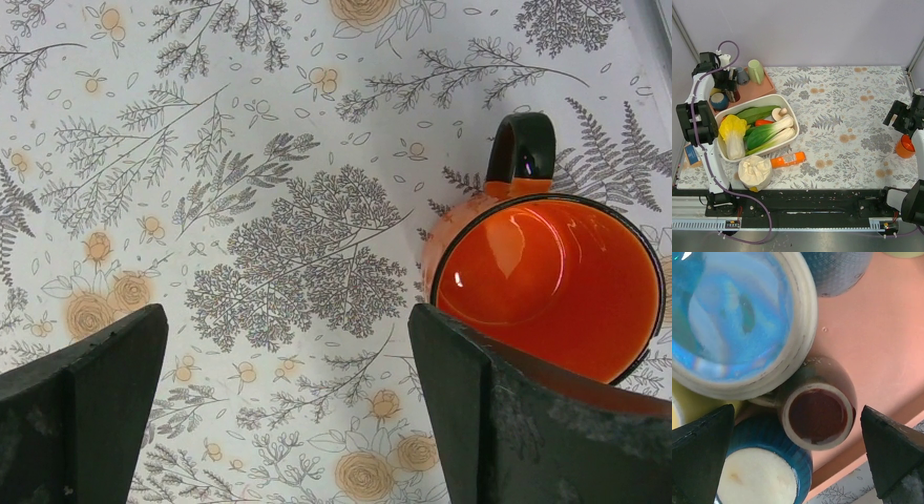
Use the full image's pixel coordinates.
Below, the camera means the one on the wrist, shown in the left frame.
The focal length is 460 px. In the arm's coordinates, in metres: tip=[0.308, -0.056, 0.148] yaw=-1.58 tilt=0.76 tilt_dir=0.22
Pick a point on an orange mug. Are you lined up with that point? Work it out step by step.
Orange mug: at (547, 281)
Spot straight below the gripper: (336, 257)
Gap right in the image ≈ 0.119 m
Gap up in the image ≈ -0.011 m
Image right, in the arm's axes = (cos(yaw), sin(yaw)) = (cos(-1.58), sin(-1.58)) = (-0.009, -1.000)
Image up, in the arm's axes = (-sin(yaw), cos(yaw)) = (1.000, -0.009)
Move = gap right × image right + gap up × image up = 0.119 × (-0.009, -1.000) + (-0.011) × (1.000, -0.009) = (-0.012, -0.119) m
New position = tip + move = (0.308, -0.056) + (-0.012, -0.119) = (0.296, -0.175) m
Length of the move = √((-0.012)² + (-0.119)²) = 0.120 m
Lined up (within 0.02 m)? 0.120 ≥ 0.02, so no
